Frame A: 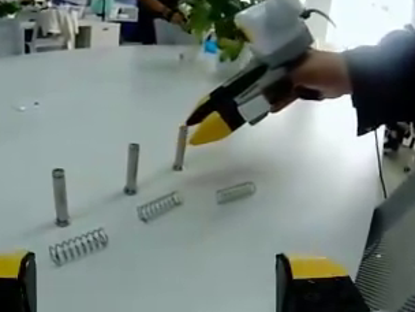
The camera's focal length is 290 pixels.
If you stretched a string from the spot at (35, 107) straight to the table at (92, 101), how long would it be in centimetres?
Best guess: 12.1 centimeters.
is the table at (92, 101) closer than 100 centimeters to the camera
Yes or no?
Yes.
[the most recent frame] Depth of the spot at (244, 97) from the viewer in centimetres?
The camera is 31.2 centimeters from the spot at (244, 97).
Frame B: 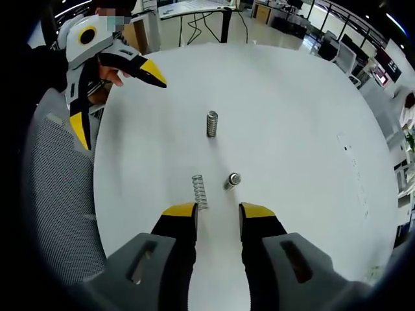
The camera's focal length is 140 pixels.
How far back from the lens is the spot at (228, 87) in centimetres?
It's roughly 30.1 centimeters from the lens.
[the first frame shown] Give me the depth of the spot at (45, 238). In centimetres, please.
The camera is 22.1 centimeters from the spot at (45, 238).
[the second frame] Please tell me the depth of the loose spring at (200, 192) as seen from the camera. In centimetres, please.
19.4 centimeters from the camera.
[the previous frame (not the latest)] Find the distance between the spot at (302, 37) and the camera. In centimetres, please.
Its depth is about 27.9 centimeters.
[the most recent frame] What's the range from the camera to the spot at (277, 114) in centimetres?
Depth: 27.4 centimeters.
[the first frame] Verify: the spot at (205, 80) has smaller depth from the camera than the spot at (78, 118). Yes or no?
No.
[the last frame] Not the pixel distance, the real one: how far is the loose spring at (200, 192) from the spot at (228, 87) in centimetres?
Just about 24.0 centimeters.
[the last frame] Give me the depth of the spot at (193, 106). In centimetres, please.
About 26.8 centimeters.
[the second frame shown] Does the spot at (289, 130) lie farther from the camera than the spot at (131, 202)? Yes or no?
Yes.
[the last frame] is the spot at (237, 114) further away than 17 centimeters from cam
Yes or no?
Yes.
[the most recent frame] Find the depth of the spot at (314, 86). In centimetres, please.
About 34.9 centimeters from the camera.
